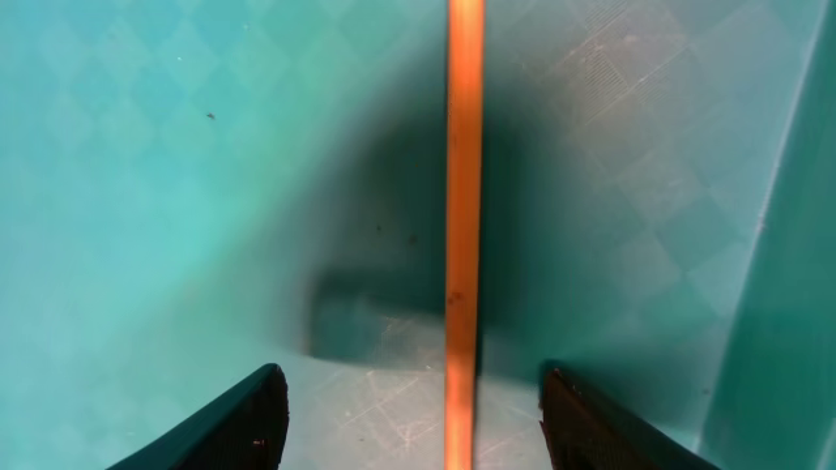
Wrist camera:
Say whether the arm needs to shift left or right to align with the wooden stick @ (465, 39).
To line up with the wooden stick @ (465, 39), the gripper must shift right.
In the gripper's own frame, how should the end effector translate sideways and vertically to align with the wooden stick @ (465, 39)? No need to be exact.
To center the wooden stick @ (465, 39) on the tool axis, the gripper moves 1 centimeter right and 7 centimeters up.
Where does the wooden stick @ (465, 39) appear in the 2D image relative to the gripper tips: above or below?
In the 2D image, the wooden stick @ (465, 39) is above the gripper tips.
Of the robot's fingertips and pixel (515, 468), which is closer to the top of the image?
The robot's fingertips are closer to the top edge than pixel (515, 468).
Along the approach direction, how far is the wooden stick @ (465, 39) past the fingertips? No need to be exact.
In the gripper's forward direction, the gap from the tips to the wooden stick @ (465, 39) measures 2 centimeters.
